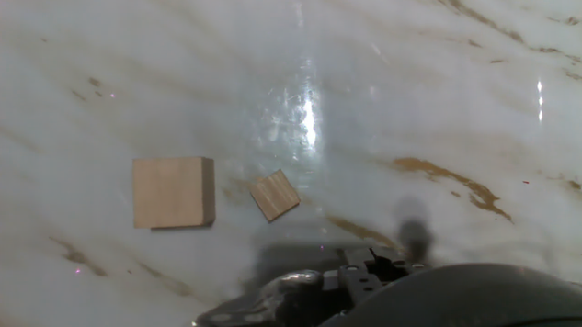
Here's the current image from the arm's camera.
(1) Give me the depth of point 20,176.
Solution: 34.7 centimetres
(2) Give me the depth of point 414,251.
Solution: 34.8 centimetres
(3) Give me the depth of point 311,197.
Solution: 34.9 centimetres
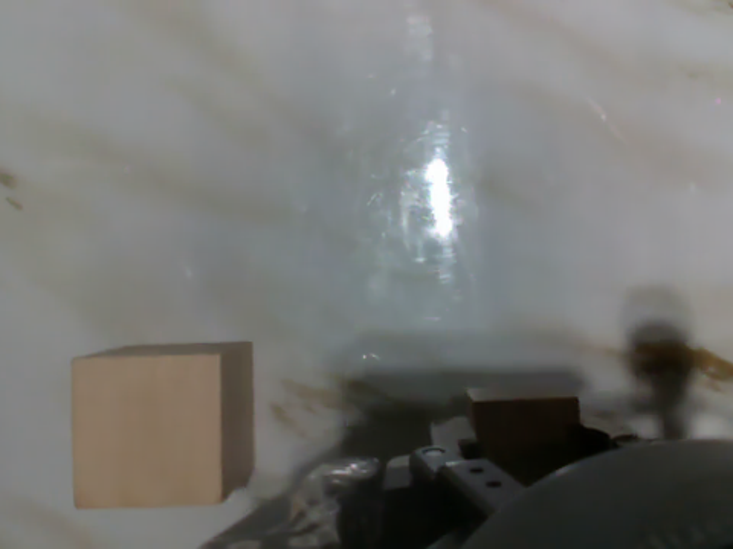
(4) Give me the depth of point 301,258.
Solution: 27.8 centimetres
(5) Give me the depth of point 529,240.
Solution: 27.5 centimetres
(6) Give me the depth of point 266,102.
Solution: 28.0 centimetres
